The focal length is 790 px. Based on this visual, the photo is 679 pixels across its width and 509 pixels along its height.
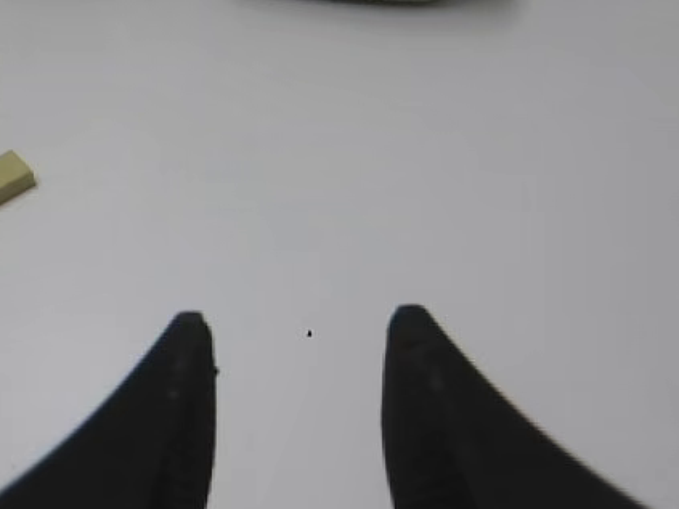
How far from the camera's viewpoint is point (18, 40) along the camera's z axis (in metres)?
0.47

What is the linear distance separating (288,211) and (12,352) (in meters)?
0.15

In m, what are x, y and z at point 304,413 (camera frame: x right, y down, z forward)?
(-0.015, 0.069, 0.347)

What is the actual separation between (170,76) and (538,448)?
41.3 cm

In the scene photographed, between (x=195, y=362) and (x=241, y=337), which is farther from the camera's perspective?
(x=241, y=337)

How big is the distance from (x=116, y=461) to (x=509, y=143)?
0.40 m

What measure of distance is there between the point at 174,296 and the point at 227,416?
0.07 meters

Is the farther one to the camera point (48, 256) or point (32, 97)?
point (32, 97)

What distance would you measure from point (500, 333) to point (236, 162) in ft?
0.54

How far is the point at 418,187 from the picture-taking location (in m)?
0.42

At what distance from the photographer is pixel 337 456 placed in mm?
338

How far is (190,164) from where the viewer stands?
0.42 m

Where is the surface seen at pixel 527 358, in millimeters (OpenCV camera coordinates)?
(86, 48, 370)

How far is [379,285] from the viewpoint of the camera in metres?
0.39

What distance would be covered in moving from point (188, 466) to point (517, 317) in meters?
0.30

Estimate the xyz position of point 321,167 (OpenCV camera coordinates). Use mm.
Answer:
(-10, -47, 428)

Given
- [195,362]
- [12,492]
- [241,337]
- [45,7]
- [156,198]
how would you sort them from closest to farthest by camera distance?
[12,492]
[195,362]
[241,337]
[156,198]
[45,7]

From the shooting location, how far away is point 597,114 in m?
0.47

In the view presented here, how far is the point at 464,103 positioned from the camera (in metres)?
0.46

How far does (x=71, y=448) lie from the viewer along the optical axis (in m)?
0.08

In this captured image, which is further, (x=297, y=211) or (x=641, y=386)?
(x=297, y=211)

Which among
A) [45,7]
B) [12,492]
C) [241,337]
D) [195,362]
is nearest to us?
[12,492]

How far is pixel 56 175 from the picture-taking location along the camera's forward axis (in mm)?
411
